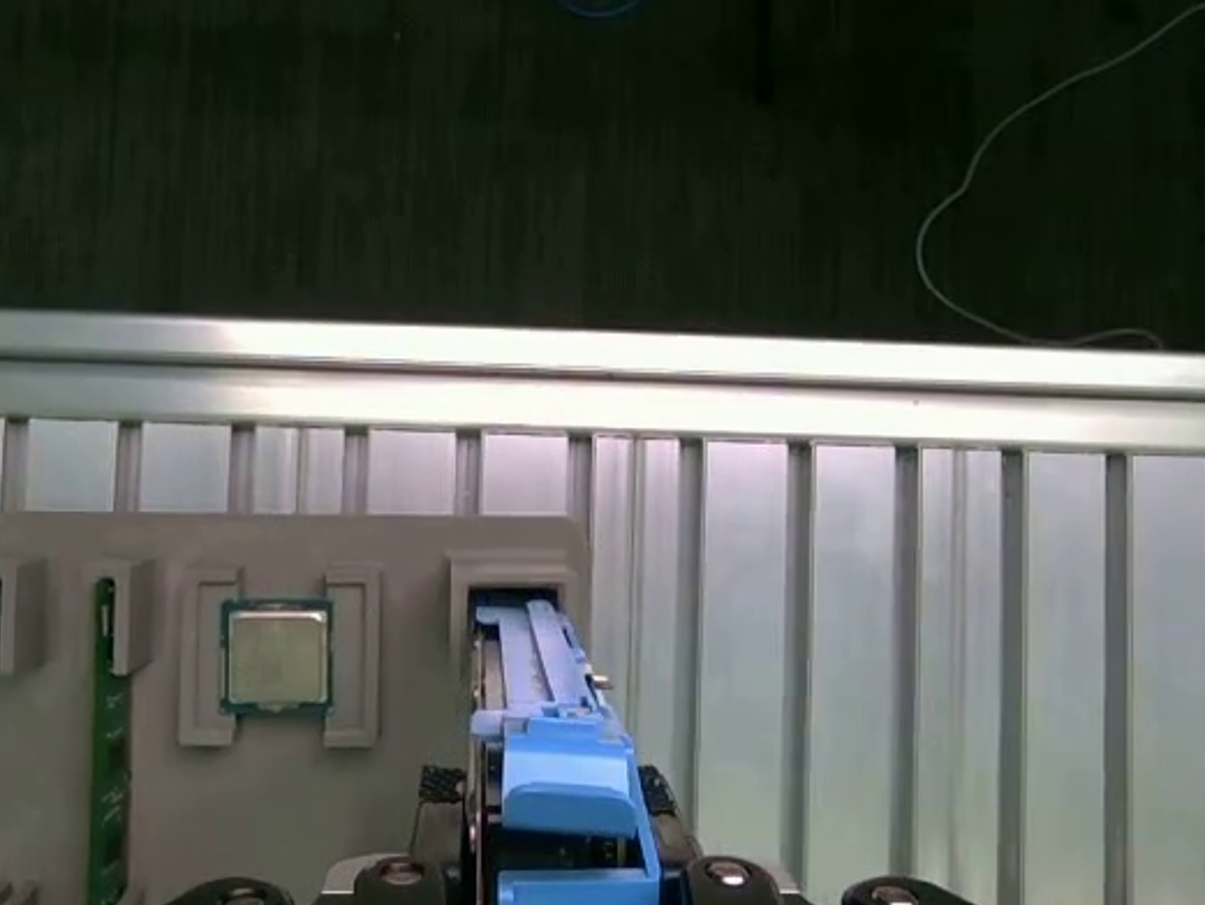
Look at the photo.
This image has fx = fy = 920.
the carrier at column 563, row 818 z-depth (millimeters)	123
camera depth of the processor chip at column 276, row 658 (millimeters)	297
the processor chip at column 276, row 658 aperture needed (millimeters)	35
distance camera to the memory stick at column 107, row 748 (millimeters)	291
